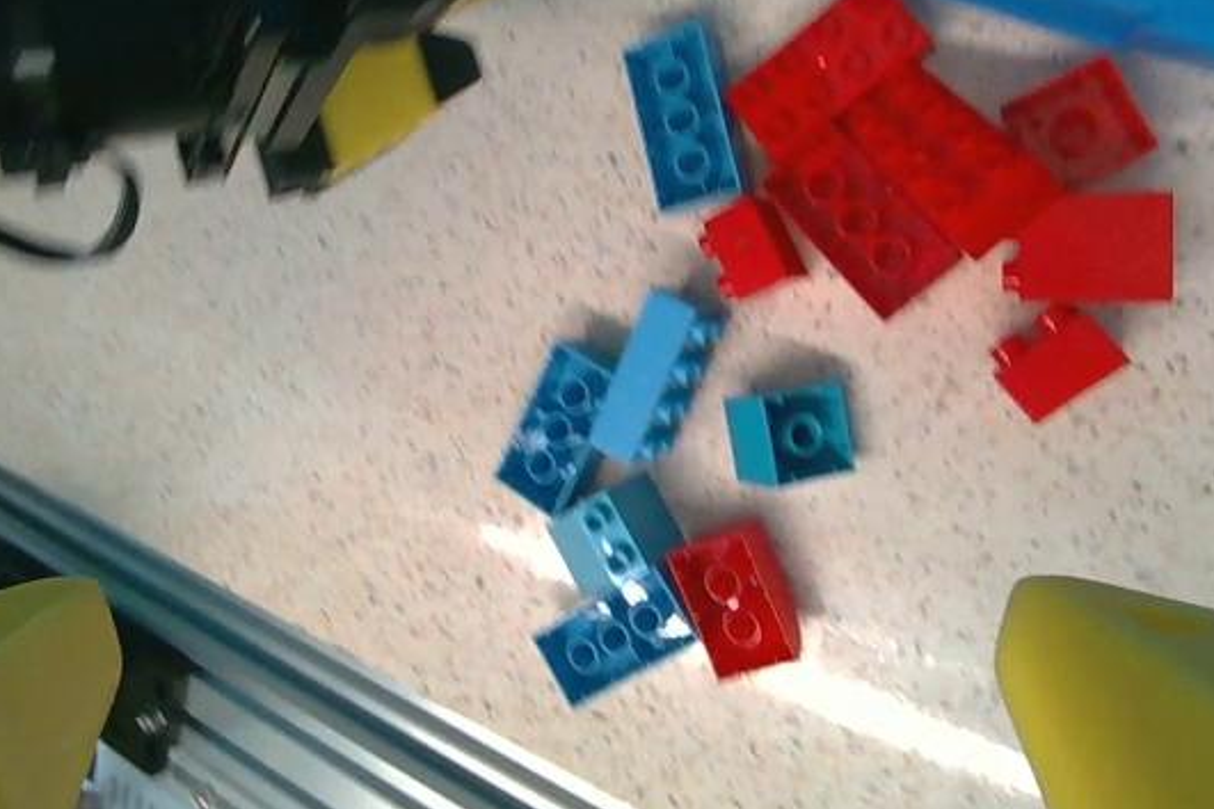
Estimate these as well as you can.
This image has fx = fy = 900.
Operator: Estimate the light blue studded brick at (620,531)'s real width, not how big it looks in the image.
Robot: Approximately 3.0cm.
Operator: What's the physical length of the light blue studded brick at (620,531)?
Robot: Approximately 4.6cm.
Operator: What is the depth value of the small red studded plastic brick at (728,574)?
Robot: Approximately 31.8cm.
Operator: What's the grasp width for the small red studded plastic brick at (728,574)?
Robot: Approximately 3.7cm.
